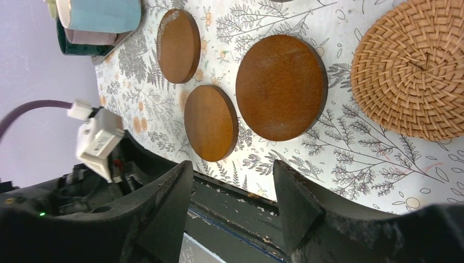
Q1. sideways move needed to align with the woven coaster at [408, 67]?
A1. 12.5cm right

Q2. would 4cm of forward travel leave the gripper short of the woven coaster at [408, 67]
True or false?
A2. true

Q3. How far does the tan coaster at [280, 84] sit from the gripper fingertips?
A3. 12.3cm

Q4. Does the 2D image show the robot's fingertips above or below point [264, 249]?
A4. above

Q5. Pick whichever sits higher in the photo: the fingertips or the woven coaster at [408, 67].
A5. the woven coaster at [408, 67]

